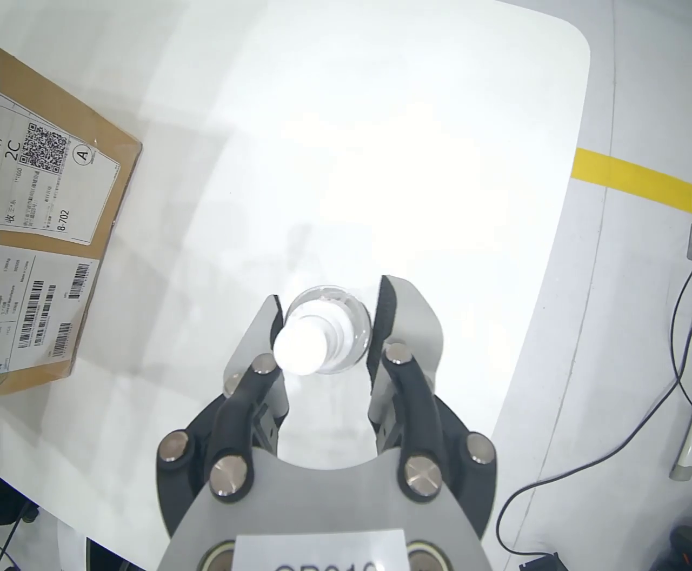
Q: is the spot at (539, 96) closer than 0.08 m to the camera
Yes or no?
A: No
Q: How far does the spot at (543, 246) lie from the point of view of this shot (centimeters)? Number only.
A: 18.5
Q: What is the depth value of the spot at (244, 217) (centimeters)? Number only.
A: 21.2
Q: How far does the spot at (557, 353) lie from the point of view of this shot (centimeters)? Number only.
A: 71.0
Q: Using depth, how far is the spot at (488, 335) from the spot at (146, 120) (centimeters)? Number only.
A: 33.8
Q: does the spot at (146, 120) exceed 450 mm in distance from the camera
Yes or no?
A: No
